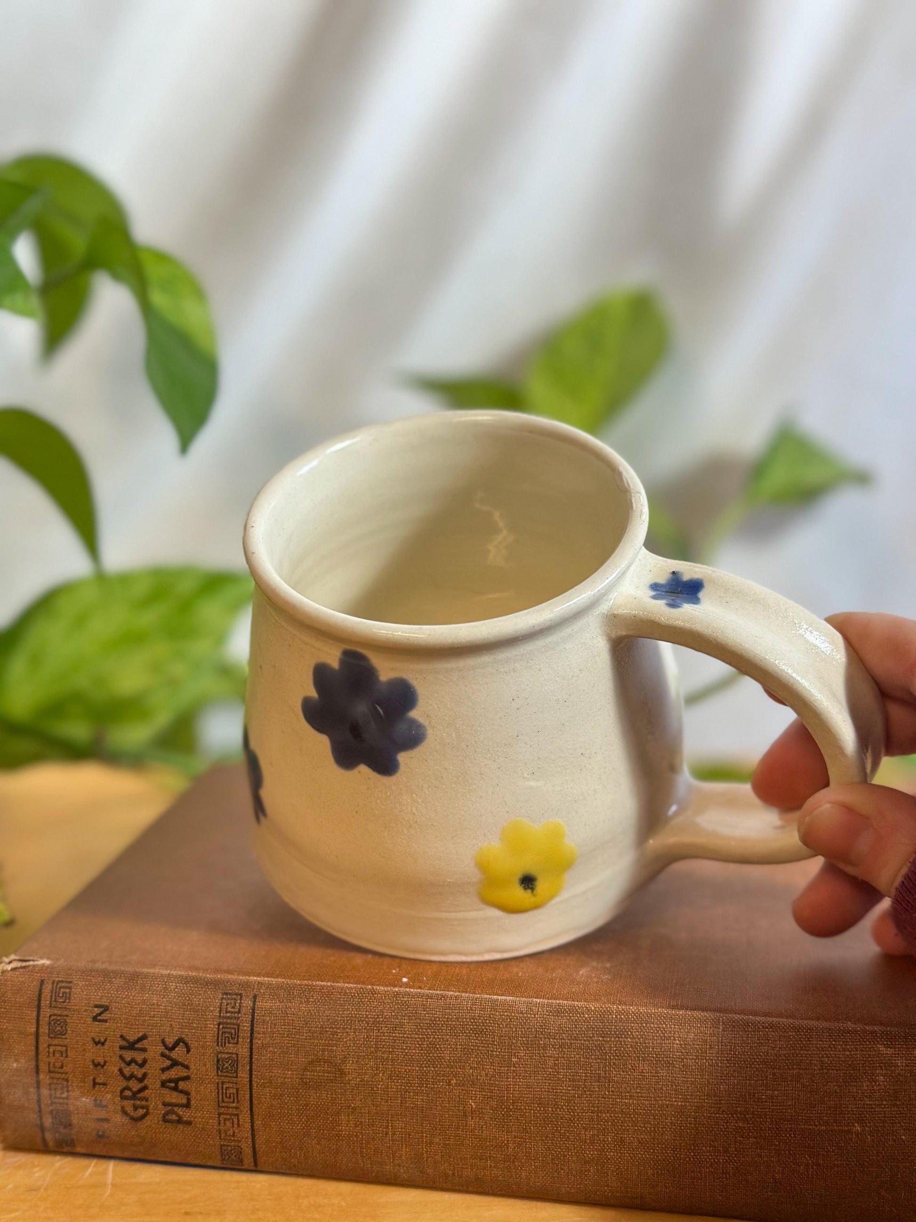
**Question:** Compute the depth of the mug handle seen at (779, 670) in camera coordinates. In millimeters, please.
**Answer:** Approx. 392 millimeters.

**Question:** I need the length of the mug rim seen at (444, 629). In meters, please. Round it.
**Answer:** Approx. 0.08 meters.

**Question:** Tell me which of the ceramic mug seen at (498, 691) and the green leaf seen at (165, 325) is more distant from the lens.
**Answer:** The green leaf.

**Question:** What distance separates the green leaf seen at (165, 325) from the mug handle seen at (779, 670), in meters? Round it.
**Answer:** Approx. 0.18 meters.

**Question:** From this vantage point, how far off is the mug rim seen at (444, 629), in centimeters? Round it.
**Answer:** Approx. 38 centimeters.

